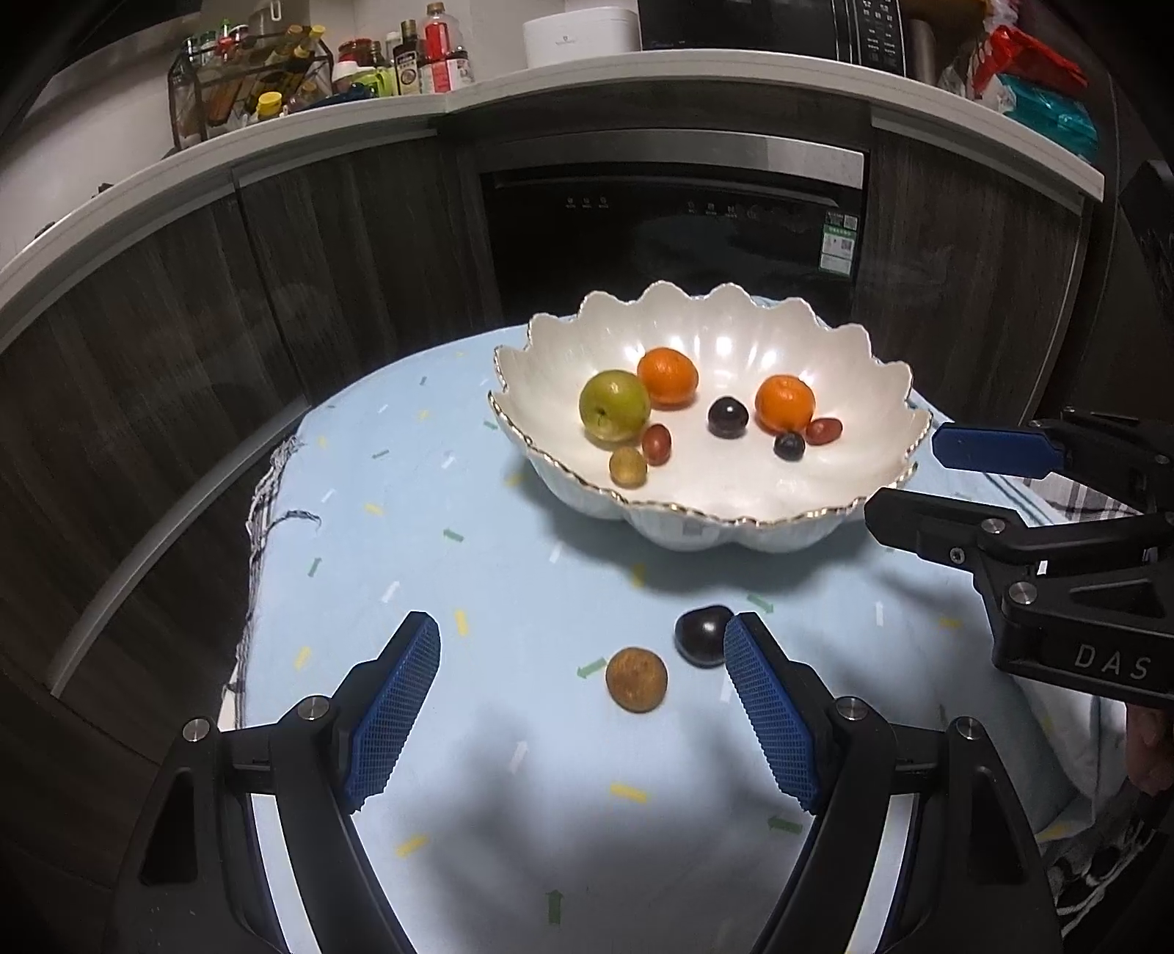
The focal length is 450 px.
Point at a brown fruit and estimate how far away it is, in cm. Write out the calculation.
Position in the image: (636, 679)
Edges: (604, 680), (668, 680)
Span in pixels = 668 - 604 = 64 px
Actual span ≈ 2.6 cm
Distance = focal length × actual span / span in pixels = 450 × 2.6 / 64 = 18.3 cm
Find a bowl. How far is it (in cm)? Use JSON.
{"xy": [807, 514], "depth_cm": 16.2}
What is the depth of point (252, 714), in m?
0.170
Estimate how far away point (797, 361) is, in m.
0.328
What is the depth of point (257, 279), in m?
0.402
